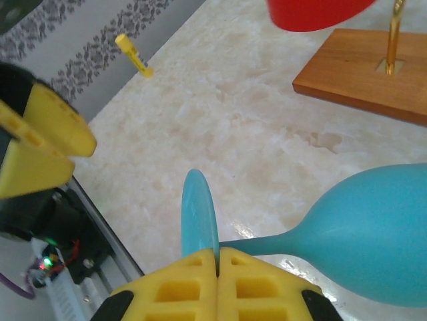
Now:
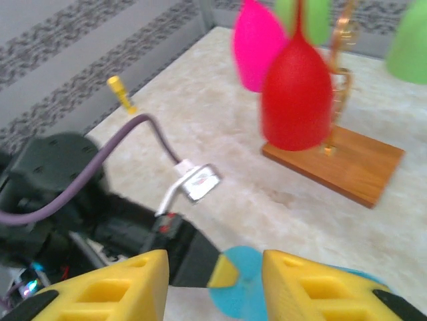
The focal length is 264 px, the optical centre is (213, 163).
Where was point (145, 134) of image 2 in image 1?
[161, 94]
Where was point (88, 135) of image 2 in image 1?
[106, 107]
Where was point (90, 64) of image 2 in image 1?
[101, 30]
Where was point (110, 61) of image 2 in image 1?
[122, 24]
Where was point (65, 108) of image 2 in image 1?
[82, 81]
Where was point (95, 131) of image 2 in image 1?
[113, 101]
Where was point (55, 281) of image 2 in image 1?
[67, 257]
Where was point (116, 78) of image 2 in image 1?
[123, 35]
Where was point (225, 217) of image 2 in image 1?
[250, 172]
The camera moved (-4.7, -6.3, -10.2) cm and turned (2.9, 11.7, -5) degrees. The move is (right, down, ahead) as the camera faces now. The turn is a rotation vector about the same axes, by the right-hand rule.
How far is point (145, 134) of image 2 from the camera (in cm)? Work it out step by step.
Same point in image 1: (161, 94)
Lens distortion: small
Corrected for the turn = (161, 94) rotated by (-2.9, -11.7, 5) degrees = (109, 97)
Shift in y = 97 − 134 = -37 px
Pixels from centre = 97 − 163 = -66 px
Depth = (focal length × move down − pixels from centre × move ahead) ÷ shift = (264 × (-6.3) − (-66) × (-10.2)) ÷ (-37) = (-1663.2 − 673.2) ÷ (-37) = -2336.4 ÷ (-37) = 63.1 cm
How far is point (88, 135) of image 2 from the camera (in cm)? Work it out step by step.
Same point in image 1: (106, 107)
Lens distortion: small
Corrected for the turn = (106, 107) rotated by (-2.9, -11.7, 5) degrees = (44, 103)
Shift in x = 44 − 88 = -44 px
Pixels from centre = 44 − 213 = -169 px
Depth = (focal length × move right − pixels from centre × move ahead) ÷ shift = (264 × (-4.7) − (-169) × (-10.2)) ÷ (-44) = (-1240.8 − 1723.8) ÷ (-44) = -2964.6 ÷ (-44) = 67.4 cm
